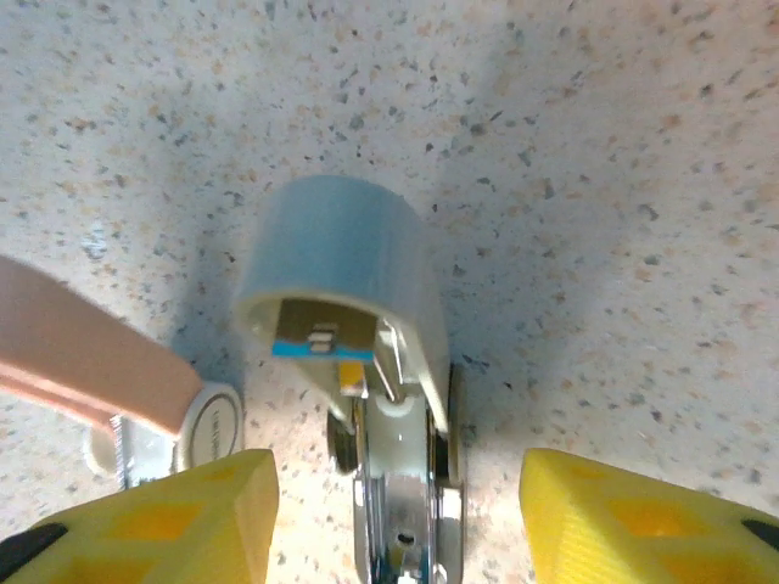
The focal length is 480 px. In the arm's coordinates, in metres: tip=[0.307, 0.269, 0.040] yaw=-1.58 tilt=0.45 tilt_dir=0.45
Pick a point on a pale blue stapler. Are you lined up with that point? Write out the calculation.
Pale blue stapler: pixel (347, 262)
Spot straight below the gripper: (404, 460)
Offset right in the image ≈ 0.004 m
Offset up in the image ≈ 0.041 m
Image right, in the arm's axes = (cos(yaw), sin(yaw)) = (cos(-1.58), sin(-1.58)) = (-0.009, -1.000)
Image up, in the arm's axes = (-sin(yaw), cos(yaw)) = (1.000, -0.009)
Move = offset right * image right + offset up * image up = 0.004 * (-0.009, -1.000) + 0.041 * (1.000, -0.009) = (0.041, -0.004) m
New position = tip + move = (0.307, 0.269) + (0.041, -0.004) = (0.348, 0.265) m
Length of the move = sqrt(0.041^2 + (-0.004)^2) = 0.041 m
Lined up (within 0.02 m)? 0.041 >= 0.02, so no
